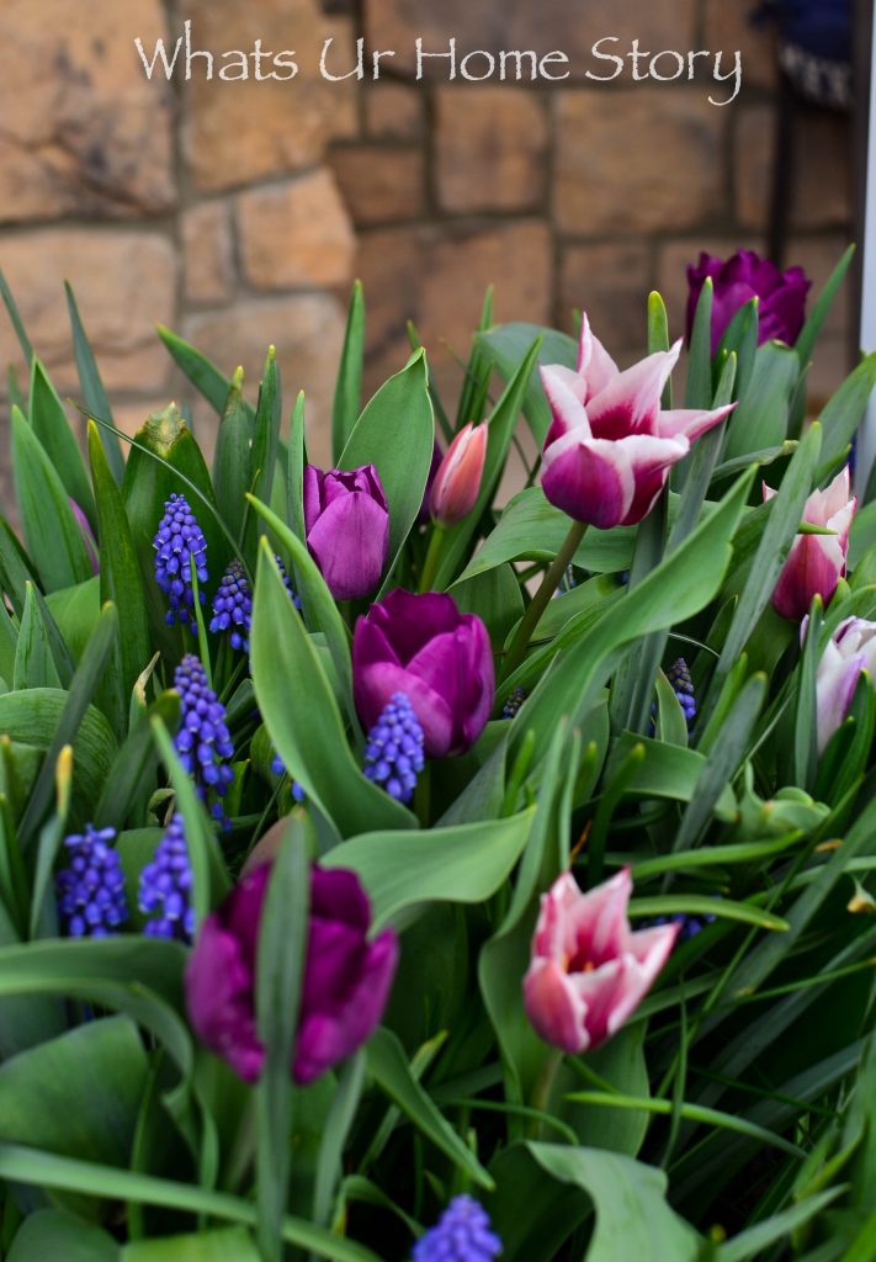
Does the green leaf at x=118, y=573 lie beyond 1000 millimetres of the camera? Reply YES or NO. NO
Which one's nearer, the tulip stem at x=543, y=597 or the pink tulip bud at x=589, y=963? the pink tulip bud
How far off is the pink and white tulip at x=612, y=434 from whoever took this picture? 791 millimetres
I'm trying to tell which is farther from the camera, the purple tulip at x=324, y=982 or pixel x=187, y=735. pixel x=187, y=735
